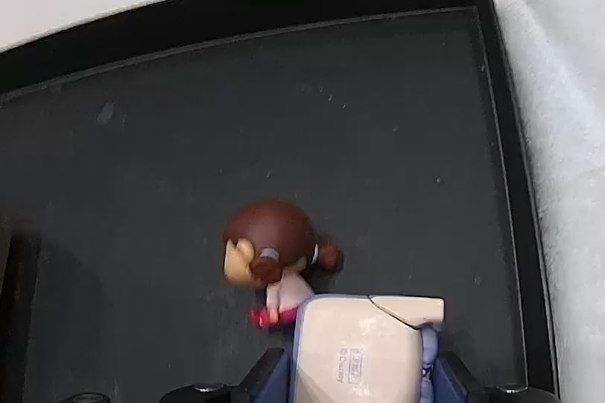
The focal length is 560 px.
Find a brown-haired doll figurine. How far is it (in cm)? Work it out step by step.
Location: (269, 237)
Opposite edges: (245, 286), (310, 222)
Size in pixels = sqrt((310 - 245)**2 + (286 - 222)**2) = 91 px
Real size ~ 3.2 cm
Distance = focal length * real size / size in pixels = 560 * 3.2 / 91 = 19.7 cm
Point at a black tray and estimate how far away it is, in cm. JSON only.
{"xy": [347, 92], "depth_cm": 24.0}
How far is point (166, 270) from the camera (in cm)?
22.3
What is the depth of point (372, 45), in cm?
24.8
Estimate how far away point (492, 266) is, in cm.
20.4
